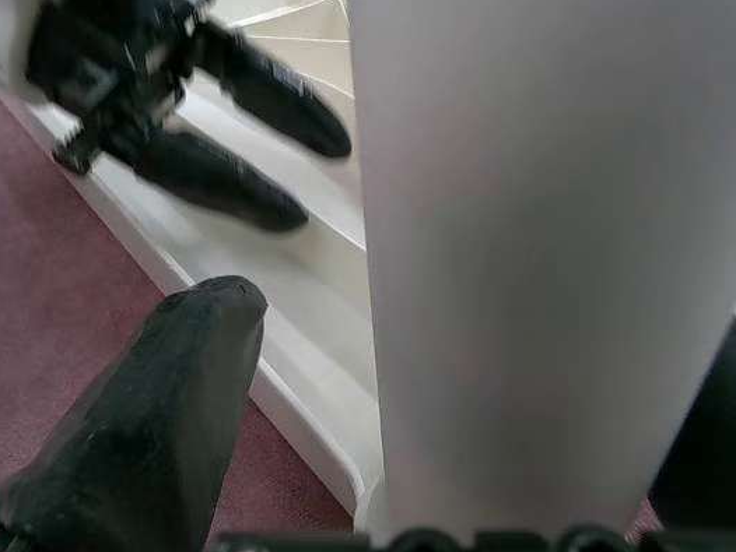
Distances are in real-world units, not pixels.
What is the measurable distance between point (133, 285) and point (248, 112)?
9.3 centimetres

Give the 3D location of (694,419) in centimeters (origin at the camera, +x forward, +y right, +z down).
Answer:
(6.7, 3.9, 1.7)

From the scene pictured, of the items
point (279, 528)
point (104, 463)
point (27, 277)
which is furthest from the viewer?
point (27, 277)

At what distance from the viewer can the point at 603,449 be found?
0.217 ft

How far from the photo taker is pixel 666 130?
50mm

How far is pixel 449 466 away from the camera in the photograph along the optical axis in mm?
76

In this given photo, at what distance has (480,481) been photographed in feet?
0.243

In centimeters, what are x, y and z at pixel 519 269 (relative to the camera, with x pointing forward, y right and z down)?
(6.2, 1.7, -0.1)

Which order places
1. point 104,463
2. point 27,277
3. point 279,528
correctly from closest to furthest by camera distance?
point 104,463 → point 279,528 → point 27,277

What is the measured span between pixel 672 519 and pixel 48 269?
0.890 feet

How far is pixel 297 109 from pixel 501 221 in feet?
0.637

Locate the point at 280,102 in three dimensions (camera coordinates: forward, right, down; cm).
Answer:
(23.7, -3.7, -7.4)

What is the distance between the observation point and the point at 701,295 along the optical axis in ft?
0.200

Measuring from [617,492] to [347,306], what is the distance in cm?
15.3

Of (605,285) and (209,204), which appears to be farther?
(209,204)

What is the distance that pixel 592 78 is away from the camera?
0.161 ft

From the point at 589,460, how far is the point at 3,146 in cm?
40.2

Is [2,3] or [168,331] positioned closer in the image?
[168,331]

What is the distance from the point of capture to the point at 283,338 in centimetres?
19.8

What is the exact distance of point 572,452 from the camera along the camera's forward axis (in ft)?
0.219

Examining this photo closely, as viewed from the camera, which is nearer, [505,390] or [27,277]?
[505,390]

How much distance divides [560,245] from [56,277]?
25.9 cm

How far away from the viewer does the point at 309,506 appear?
0.170 metres
